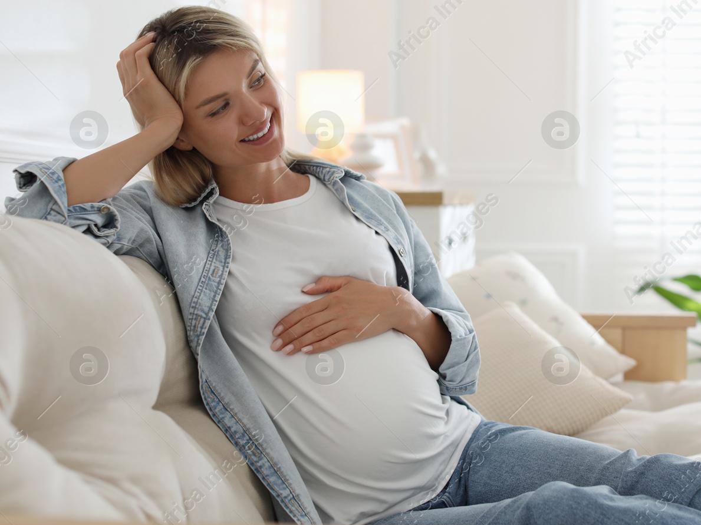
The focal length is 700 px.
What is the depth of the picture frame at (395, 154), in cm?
304.1
